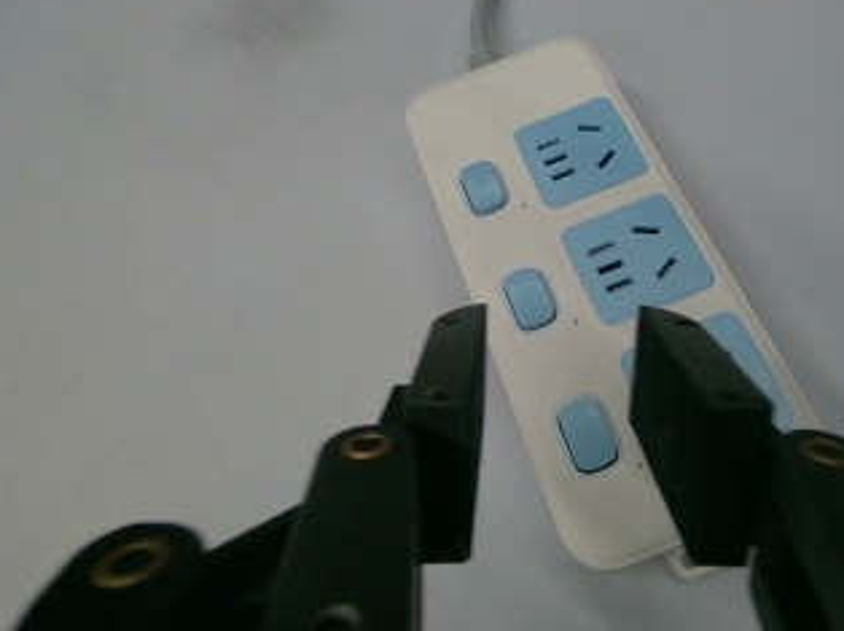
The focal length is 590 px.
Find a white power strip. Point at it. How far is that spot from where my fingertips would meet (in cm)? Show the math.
Where the fingertips would meet: pixel (547, 342), depth ≈ 11.2 cm
White power strip: pixel (579, 237), depth ≈ 17.3 cm
Ahead = object depth - fingertip depth = 17.3 - 11.2 = 6.1 cm
Right of the fingertips ≈ 1.4 cm
Down from the fingertips ≈ -2.7 cm
Total distance = sqrt(ahead^2 + right^2 + down^2) = sqrt(6.1^2 + 1.4^2 + (-2.7)^2) = 6.8 cm
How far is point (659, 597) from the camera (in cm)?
15.9
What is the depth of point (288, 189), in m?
0.234
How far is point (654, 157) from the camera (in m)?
0.181
